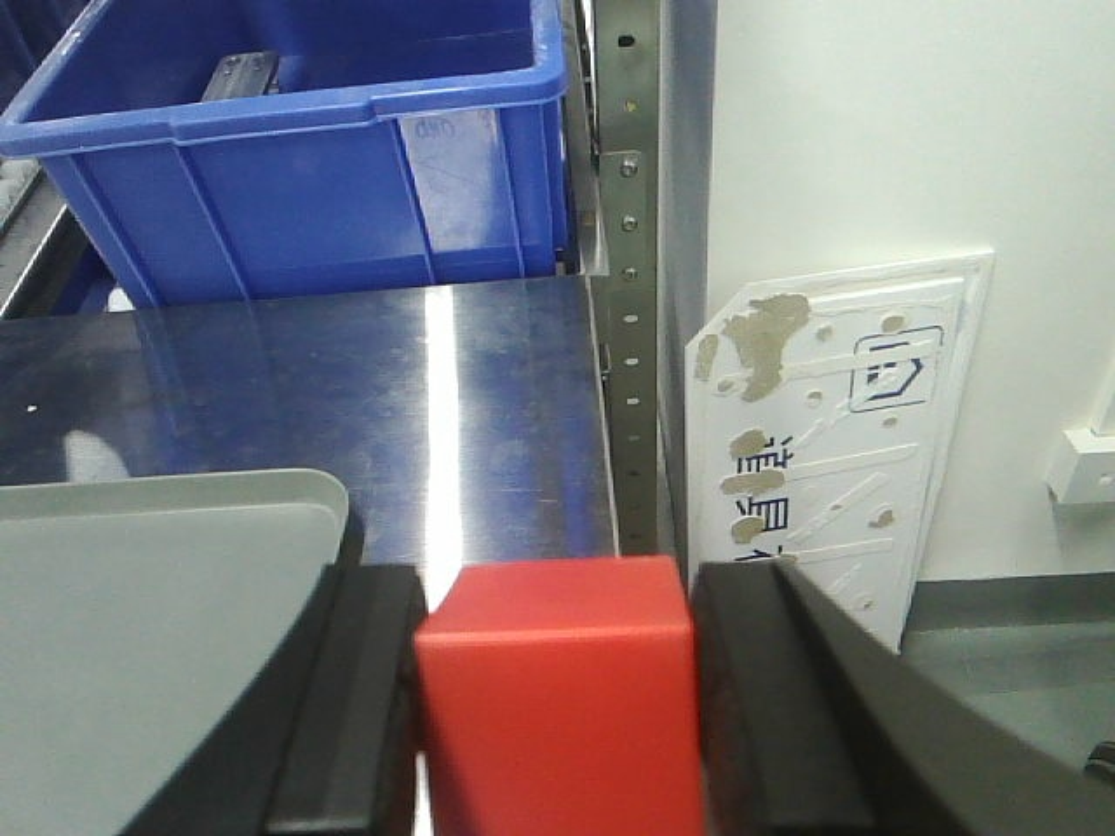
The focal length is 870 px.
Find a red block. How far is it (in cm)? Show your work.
Location: (554, 653)
Opposite edges: (424, 710), (698, 692)
Apparent span = √((698 − 424)² + (710 − 692)²) = 275 px
True span ≈ 3.2 cm
Distance from the camera = focal length × true span ÷ apparent span = 870 × 3.2 ÷ 275 = 10.1 cm
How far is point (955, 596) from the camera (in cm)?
118.1
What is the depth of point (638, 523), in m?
0.953
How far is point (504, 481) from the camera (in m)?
0.435
